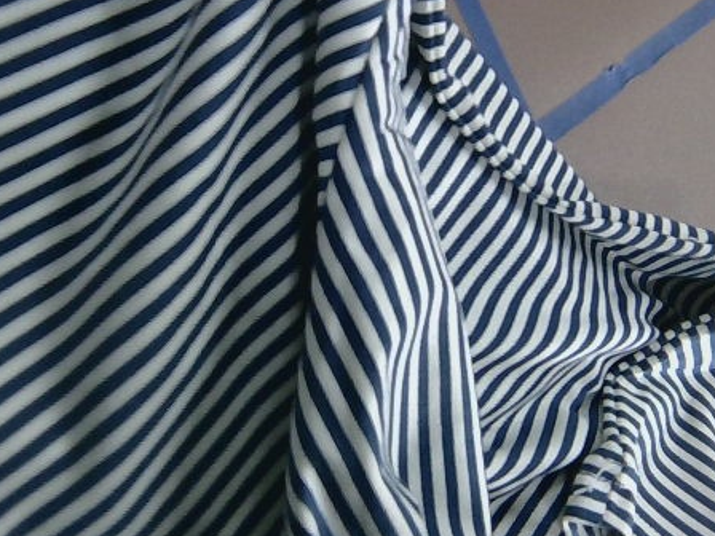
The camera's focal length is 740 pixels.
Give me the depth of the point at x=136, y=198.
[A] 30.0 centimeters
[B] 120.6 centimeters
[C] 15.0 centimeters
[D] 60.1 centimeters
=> C
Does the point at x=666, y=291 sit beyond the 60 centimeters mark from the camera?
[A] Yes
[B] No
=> B
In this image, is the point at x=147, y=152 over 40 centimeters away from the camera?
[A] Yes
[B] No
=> B
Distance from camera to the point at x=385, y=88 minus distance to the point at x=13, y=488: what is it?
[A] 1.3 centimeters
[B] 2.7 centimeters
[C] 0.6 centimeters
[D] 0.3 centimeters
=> B
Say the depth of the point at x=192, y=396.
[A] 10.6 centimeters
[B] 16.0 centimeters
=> B
